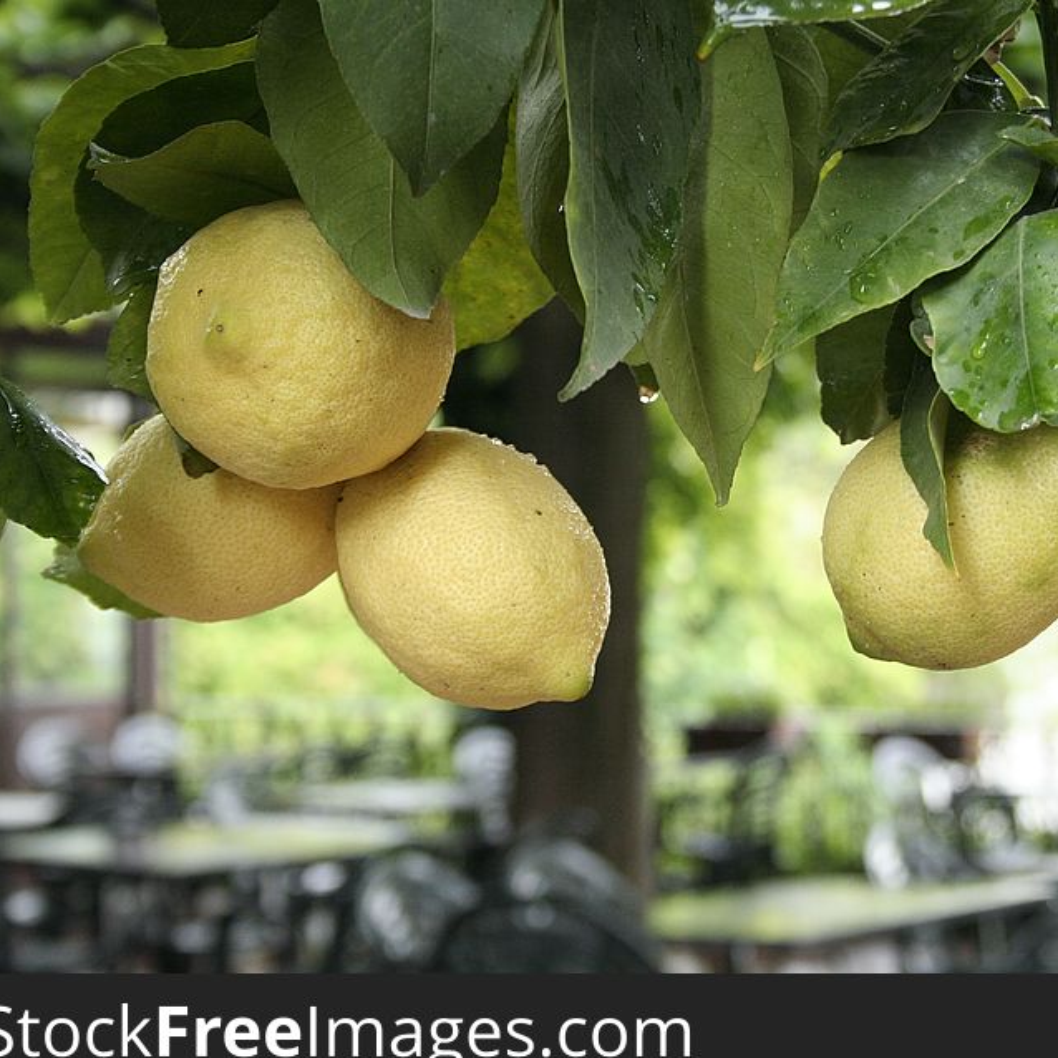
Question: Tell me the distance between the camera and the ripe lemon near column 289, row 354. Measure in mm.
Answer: The estimated depth of the ripe lemon near column 289, row 354 from the camera is 603 mm.

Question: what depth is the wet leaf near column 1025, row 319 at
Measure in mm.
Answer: The z-distance from the camera to the wet leaf near column 1025, row 319 is 561 mm.

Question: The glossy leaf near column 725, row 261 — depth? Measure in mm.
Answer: From the viewpoint of this photo, the glossy leaf near column 725, row 261 is 624 mm away.

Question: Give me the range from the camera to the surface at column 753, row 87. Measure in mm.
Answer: The distance from the camera to the surface at column 753, row 87 is 621 mm.

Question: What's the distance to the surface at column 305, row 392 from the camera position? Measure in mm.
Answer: Judging by eye, the surface at column 305, row 392 is 603 mm from the camera.

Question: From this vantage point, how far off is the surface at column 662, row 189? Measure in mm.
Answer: The distance from the camera to the surface at column 662, row 189 is 592 mm.

